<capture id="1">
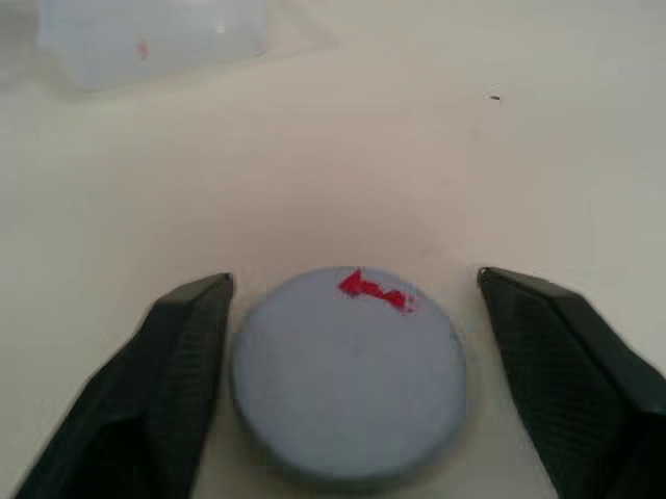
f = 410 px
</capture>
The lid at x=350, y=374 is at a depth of 0.077m.
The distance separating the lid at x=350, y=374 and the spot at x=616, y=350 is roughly 0.043m.
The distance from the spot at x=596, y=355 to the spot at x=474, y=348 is 0.039m.
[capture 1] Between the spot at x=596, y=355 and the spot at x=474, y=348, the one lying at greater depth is the spot at x=474, y=348.
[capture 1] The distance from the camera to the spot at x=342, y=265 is 0.117m.
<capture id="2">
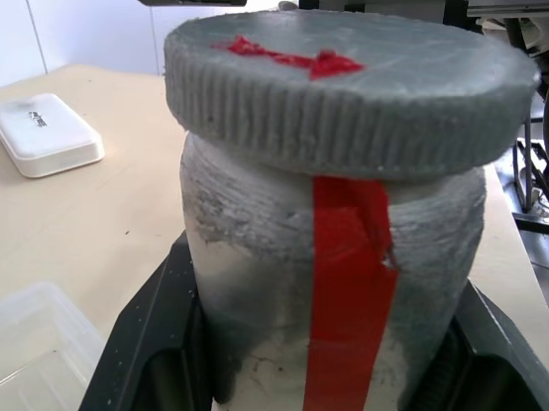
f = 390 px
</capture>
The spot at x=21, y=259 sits 0.300m from the camera.
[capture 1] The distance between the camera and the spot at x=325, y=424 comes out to 0.071m.
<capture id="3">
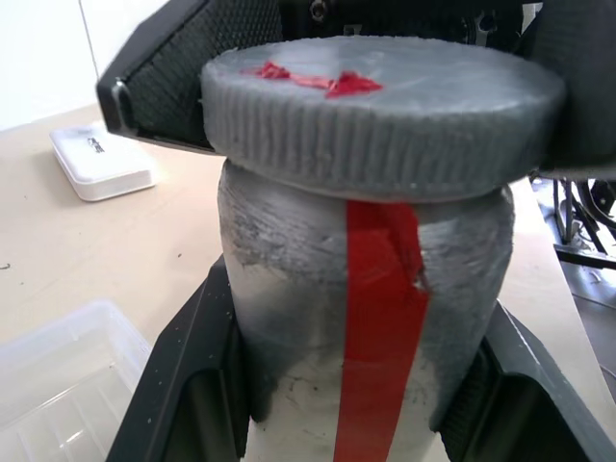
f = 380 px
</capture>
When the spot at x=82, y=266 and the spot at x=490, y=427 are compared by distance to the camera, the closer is the spot at x=490, y=427.
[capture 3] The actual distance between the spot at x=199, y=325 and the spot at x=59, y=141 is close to 0.469m.
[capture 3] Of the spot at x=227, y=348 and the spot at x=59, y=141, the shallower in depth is the spot at x=227, y=348.
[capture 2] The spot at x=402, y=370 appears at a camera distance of 0.060m.
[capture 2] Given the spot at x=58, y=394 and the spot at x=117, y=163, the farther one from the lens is the spot at x=117, y=163.
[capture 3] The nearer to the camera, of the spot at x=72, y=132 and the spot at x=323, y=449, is the spot at x=323, y=449.
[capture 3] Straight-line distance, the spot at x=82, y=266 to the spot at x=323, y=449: 0.324m.
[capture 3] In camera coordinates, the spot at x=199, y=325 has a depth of 0.065m.
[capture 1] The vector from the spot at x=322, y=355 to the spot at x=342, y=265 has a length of 0.041m.
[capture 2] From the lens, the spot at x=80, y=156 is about 0.414m away.
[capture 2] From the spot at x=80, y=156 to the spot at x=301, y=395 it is 0.420m.
